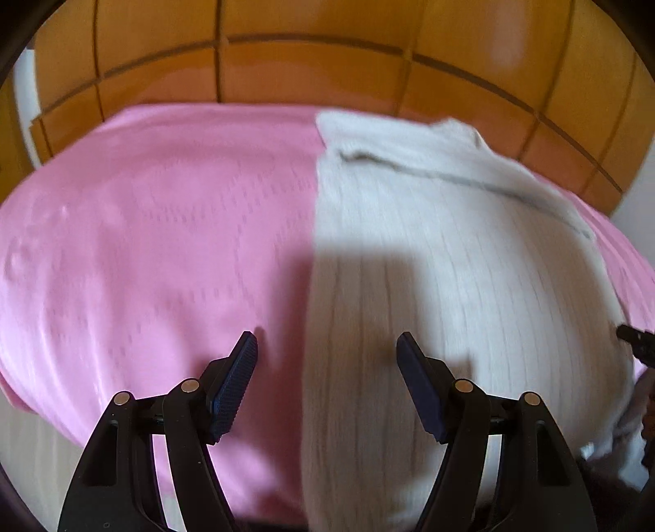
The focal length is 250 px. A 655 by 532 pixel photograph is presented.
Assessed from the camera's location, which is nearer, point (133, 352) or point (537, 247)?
point (133, 352)

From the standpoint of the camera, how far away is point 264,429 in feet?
0.358

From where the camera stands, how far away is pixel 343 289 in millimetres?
159

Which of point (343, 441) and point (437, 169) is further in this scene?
point (437, 169)

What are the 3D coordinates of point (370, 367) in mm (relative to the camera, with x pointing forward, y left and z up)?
(131, -23, -54)

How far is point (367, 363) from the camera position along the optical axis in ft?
0.434

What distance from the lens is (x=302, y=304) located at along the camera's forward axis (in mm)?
154

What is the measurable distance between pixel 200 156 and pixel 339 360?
0.275 metres

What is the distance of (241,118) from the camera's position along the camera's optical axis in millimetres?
360

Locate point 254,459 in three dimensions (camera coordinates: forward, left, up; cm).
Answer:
(9.8, 3.8, -9.7)

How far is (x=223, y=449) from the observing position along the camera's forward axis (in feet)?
0.324

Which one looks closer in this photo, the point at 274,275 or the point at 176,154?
the point at 274,275

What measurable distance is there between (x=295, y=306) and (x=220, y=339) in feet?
0.166

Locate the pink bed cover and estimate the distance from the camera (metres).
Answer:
(156, 229), 0.180 metres

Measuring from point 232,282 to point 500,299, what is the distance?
198 millimetres

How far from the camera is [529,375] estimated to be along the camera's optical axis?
12.7cm

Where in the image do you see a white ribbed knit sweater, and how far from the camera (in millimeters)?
[459,262], 180 millimeters

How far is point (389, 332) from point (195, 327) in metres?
0.119

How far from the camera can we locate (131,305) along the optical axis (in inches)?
5.45

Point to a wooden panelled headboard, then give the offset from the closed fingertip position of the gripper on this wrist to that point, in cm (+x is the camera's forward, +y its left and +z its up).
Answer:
(328, 53), offset (24.2, 0.1, 47.2)
